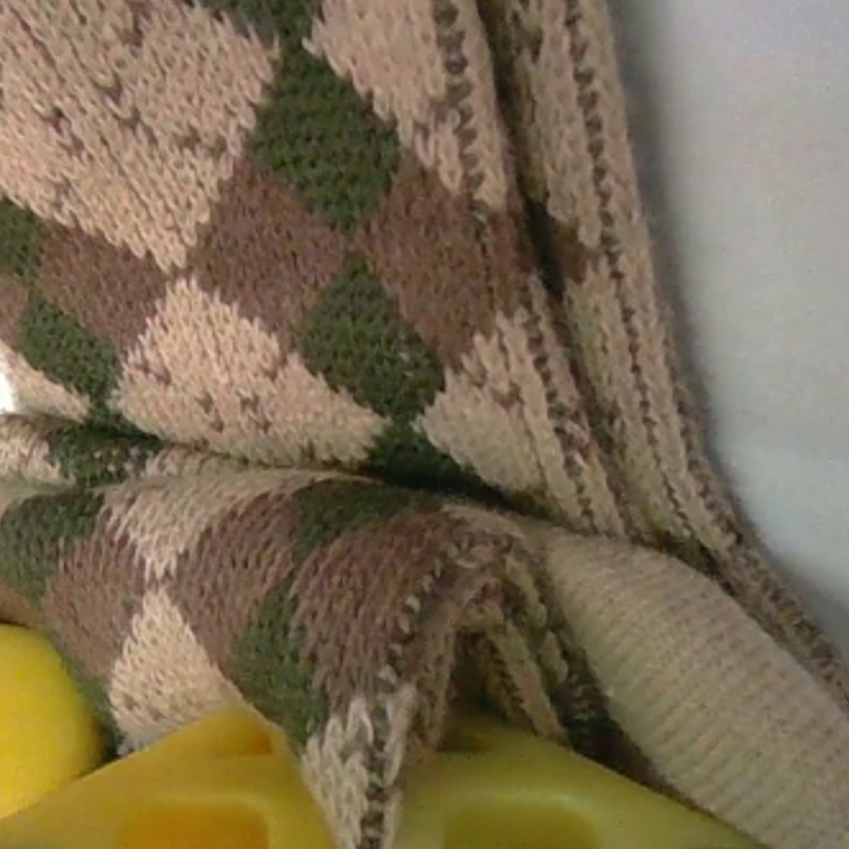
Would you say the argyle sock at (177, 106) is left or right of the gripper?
Left.

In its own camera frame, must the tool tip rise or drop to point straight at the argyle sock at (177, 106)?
Up.

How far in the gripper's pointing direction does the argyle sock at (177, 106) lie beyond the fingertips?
Approximately 7 millimeters.

